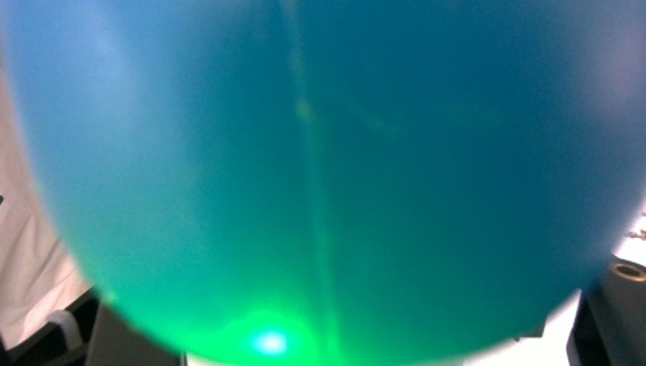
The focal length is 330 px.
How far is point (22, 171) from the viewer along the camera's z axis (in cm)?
27.5

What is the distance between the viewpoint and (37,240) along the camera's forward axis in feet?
0.892

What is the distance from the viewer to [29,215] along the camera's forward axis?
270 millimetres
